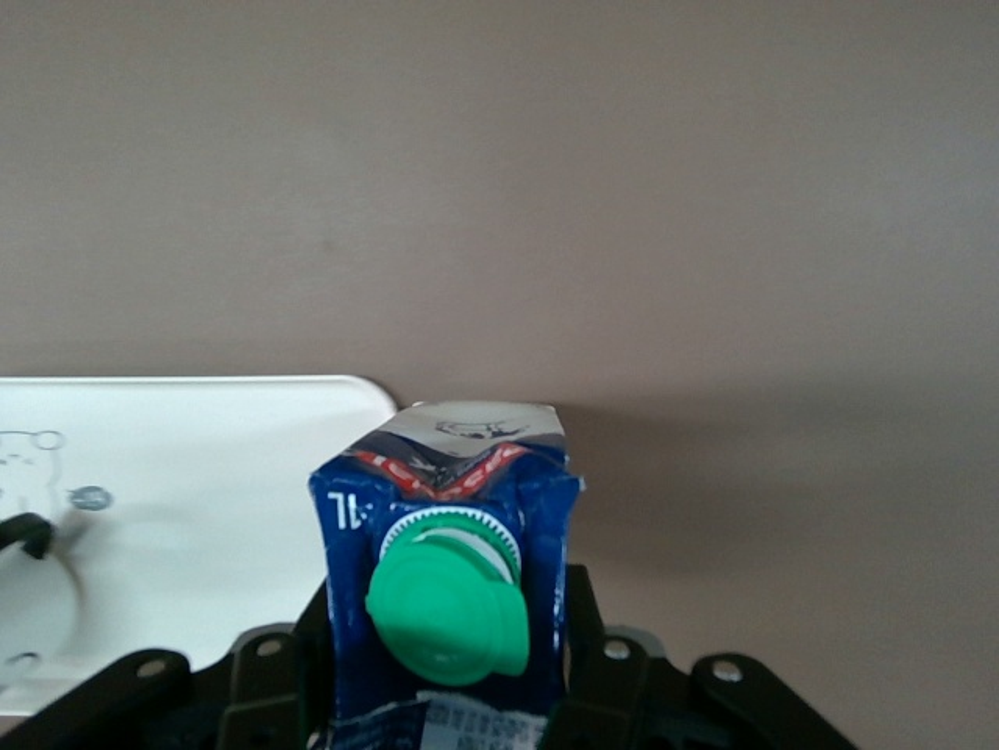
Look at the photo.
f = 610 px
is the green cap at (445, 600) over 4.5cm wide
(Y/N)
N

